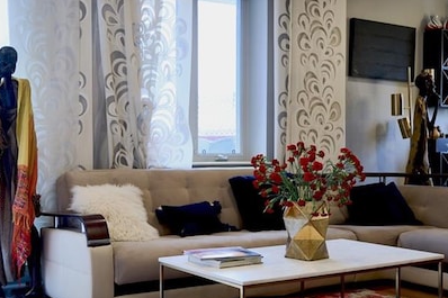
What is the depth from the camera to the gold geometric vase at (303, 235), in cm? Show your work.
Opposite edges: (308, 202), (308, 261)
Physical size parallel to the image plane ≈ 27.4 cm
Size in the image = 261 - 202 = 59 px
Focal length ≈ 600 px
Depth = focal length * physical size / size in the image = 600 * 27.4 / 59 = 278.6 cm
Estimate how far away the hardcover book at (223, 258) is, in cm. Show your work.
Opposite edges: (187, 259), (262, 255)
Physical size parallel to the image plane ≈ 33.5 cm
Size in the image = sqrt((262 - 187)^2 + (259 - 255)^2) = 75 px
Depth = focal length * physical size / size in the image = 600 * 33.5 / 75 = 268.0 cm
